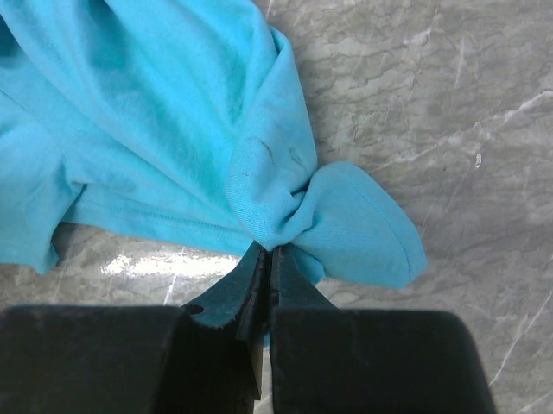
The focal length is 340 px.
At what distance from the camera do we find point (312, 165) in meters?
0.182

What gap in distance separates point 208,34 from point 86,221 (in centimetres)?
14.4

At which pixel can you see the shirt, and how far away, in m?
[156, 113], 0.203 m

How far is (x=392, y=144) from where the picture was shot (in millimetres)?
214

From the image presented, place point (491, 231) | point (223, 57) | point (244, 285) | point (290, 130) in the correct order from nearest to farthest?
point (244, 285)
point (290, 130)
point (223, 57)
point (491, 231)

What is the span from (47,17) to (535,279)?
343mm

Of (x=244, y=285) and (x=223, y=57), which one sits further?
(x=223, y=57)

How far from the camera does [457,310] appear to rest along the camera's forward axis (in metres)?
0.224

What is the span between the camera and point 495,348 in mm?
225

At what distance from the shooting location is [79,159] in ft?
0.697

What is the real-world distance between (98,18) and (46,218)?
0.129 meters

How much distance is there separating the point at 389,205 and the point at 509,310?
0.123m

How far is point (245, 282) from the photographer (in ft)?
0.310

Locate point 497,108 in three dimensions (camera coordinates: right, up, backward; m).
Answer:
(0.132, 0.060, -0.208)

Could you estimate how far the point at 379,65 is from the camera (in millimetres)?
209

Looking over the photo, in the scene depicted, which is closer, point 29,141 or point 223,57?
point 223,57

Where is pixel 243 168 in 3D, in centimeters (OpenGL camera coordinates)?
(-1.8, 1.6, -15.1)

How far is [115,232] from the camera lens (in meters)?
0.227
